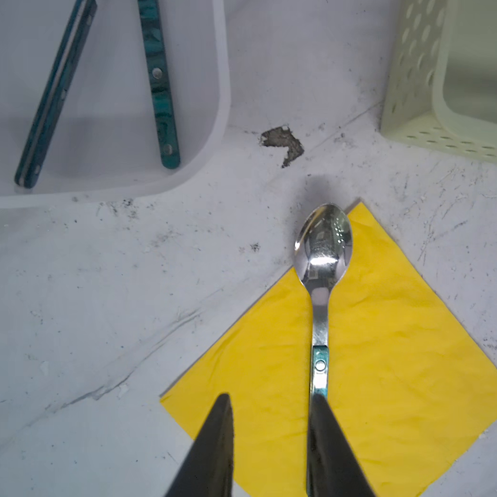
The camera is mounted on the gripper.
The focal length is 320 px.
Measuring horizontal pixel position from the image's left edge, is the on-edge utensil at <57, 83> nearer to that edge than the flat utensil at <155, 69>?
Yes
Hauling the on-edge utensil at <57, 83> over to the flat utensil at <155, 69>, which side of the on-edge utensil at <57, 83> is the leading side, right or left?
Right
